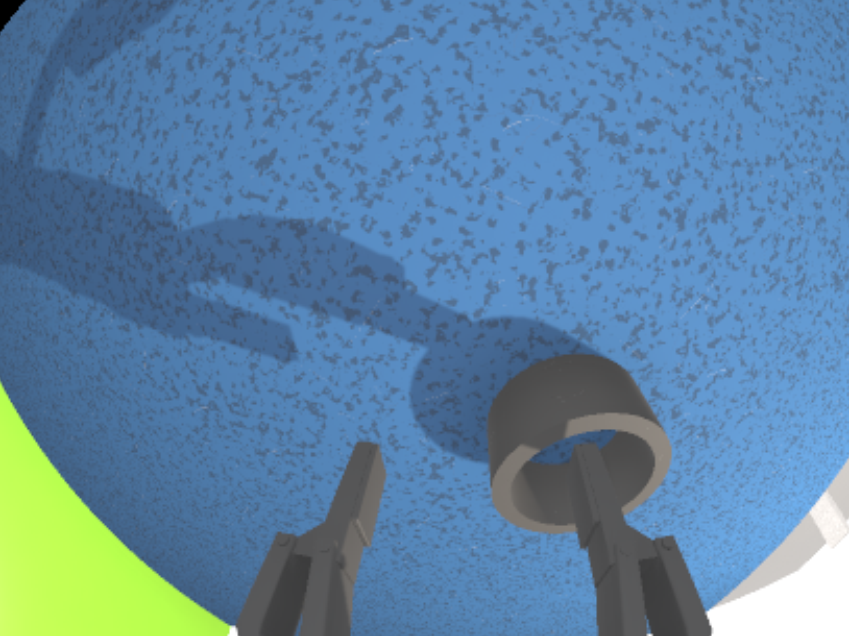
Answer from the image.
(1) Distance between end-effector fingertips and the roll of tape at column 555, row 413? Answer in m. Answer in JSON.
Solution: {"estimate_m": 0.040}
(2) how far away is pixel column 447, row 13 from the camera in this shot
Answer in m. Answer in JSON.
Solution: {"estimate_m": 0.092}
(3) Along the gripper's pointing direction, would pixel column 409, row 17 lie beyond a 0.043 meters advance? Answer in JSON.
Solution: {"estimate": true}
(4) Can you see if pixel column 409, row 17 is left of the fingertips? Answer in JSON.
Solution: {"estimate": true}
